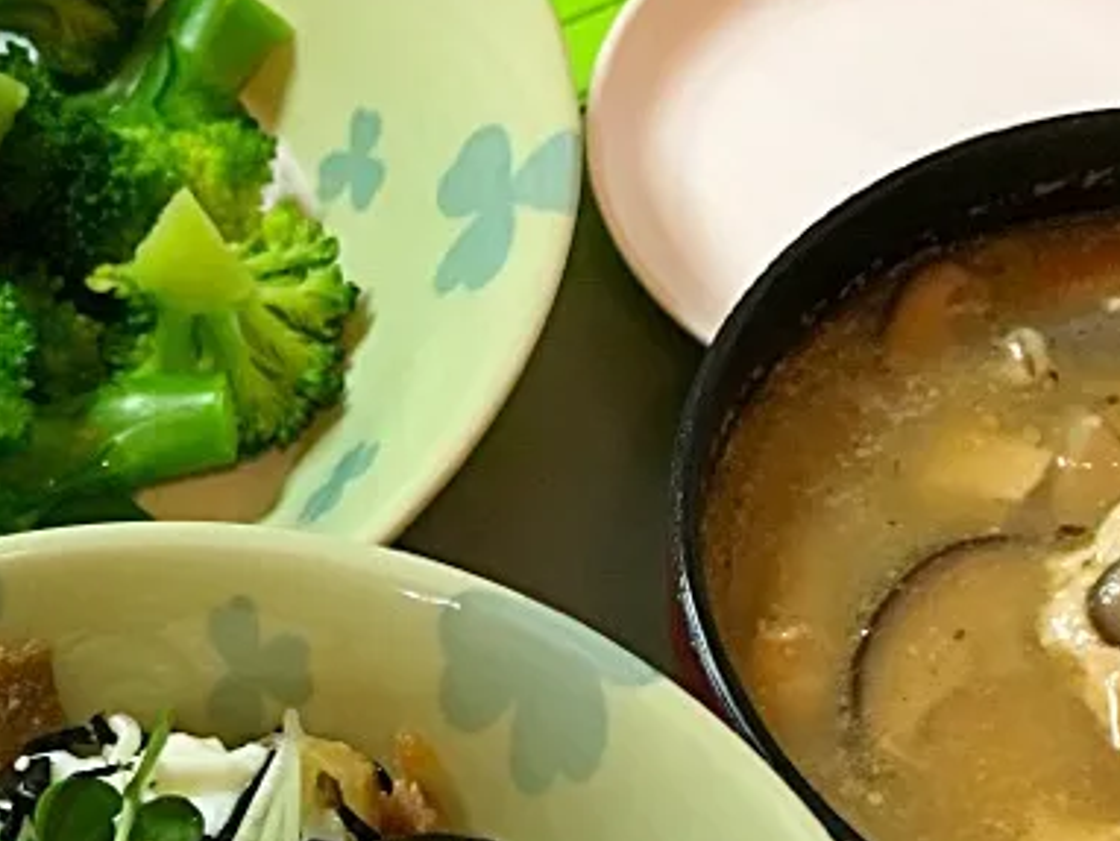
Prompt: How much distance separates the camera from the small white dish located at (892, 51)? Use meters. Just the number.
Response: 0.45

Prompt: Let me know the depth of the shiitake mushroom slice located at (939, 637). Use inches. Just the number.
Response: 15

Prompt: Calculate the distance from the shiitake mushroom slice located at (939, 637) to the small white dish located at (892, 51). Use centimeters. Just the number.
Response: 11

